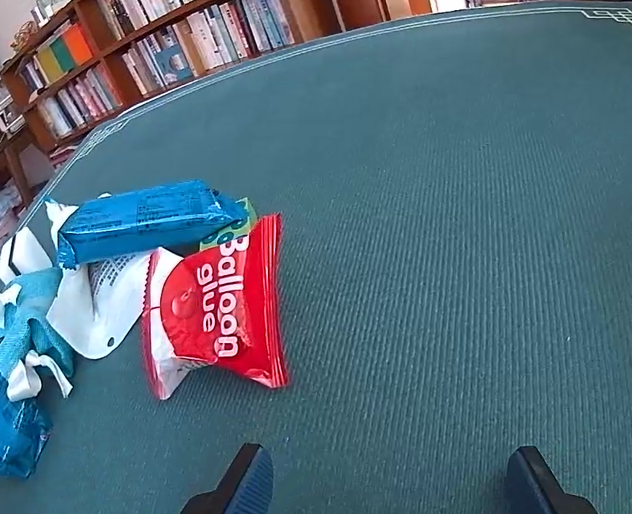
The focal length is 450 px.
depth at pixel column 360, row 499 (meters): 0.12
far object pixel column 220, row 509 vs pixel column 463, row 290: pixel column 463, row 290
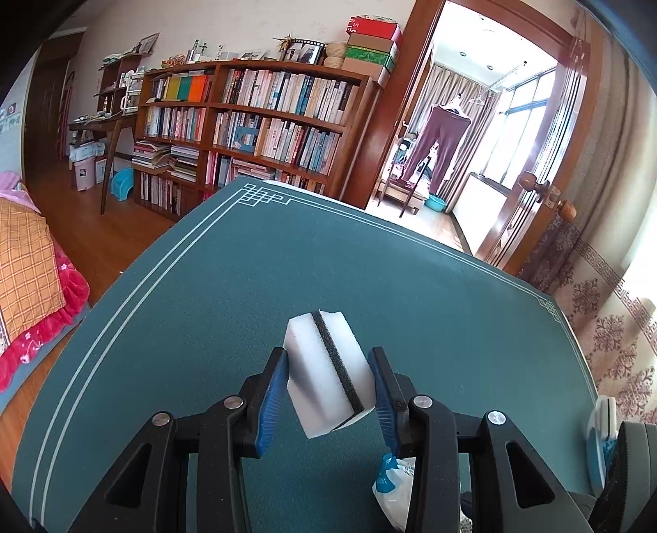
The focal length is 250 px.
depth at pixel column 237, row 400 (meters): 0.08
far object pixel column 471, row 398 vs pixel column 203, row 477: pixel column 471, row 398
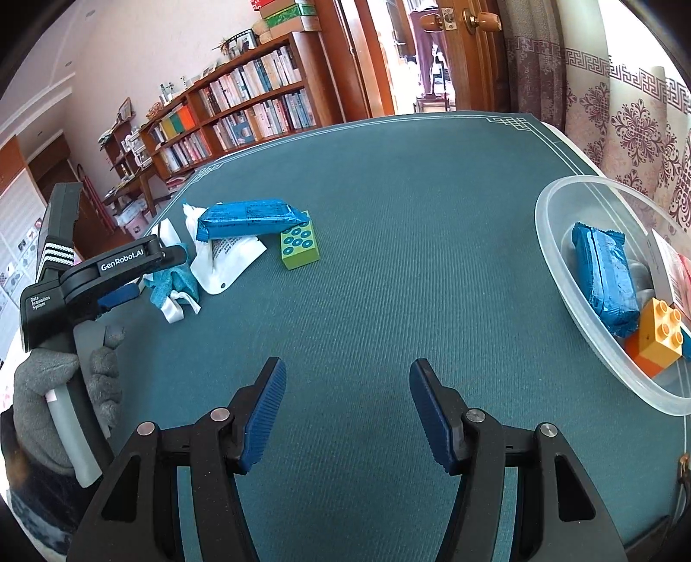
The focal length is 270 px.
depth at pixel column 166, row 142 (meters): 1.45
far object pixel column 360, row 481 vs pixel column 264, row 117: pixel column 264, row 117
